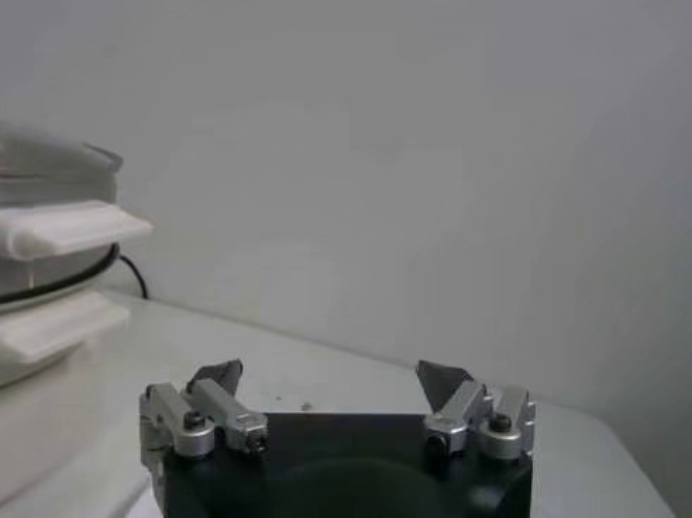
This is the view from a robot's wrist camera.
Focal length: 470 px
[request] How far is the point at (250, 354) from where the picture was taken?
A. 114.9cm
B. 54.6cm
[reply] B
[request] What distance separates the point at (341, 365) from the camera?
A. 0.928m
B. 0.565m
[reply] B
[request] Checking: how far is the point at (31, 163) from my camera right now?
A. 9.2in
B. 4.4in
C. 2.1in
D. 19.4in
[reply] A
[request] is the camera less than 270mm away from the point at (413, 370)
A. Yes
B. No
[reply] B
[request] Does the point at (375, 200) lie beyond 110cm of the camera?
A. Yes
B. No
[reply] B
